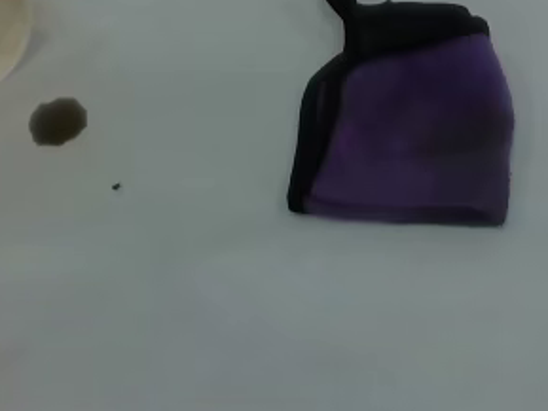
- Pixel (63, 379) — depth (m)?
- 0.535 m
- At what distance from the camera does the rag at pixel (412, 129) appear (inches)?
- 22.4 in
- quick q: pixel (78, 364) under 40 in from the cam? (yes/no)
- yes
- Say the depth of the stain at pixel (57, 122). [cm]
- 62.1 cm
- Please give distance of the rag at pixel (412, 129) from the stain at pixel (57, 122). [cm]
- 19.1 cm
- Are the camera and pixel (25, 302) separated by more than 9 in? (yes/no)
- yes
